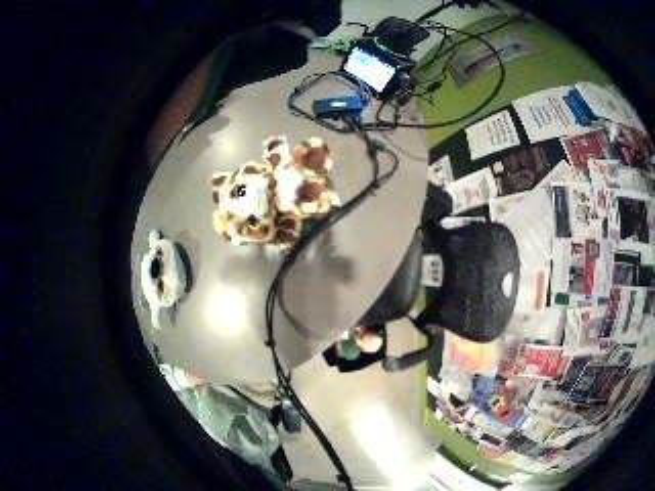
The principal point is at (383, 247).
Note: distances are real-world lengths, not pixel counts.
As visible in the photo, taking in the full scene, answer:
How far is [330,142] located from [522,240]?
0.823 m

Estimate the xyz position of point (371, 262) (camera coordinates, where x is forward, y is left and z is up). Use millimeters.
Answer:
(254, 19, -24)

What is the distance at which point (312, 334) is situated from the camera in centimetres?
21.1

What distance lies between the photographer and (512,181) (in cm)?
62.2

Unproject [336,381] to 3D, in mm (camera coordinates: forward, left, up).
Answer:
(943, 350, -994)

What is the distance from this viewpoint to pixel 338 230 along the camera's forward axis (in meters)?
0.228

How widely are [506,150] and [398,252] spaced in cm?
87.7

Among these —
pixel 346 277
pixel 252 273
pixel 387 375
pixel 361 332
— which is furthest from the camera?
pixel 387 375

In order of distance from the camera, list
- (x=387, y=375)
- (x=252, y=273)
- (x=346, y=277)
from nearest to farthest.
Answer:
(x=252, y=273), (x=346, y=277), (x=387, y=375)

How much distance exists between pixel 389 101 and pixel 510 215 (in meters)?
0.733

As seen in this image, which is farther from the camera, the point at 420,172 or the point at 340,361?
the point at 340,361

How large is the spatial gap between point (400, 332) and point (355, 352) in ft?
2.086

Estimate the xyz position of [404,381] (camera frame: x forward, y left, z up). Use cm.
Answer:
(115.7, -17.8, -118.3)

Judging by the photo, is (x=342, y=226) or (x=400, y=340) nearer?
(x=342, y=226)

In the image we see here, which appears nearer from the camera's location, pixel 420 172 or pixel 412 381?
pixel 420 172

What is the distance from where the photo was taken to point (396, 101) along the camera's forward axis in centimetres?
26.3

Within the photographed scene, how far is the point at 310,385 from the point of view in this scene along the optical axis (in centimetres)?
86.4

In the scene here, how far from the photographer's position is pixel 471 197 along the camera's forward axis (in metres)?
0.866

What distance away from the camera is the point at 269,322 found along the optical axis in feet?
0.572

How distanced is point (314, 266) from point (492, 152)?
3.324 ft

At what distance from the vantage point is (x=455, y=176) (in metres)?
0.968

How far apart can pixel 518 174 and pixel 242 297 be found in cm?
103.0

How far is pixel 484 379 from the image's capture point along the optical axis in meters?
0.673
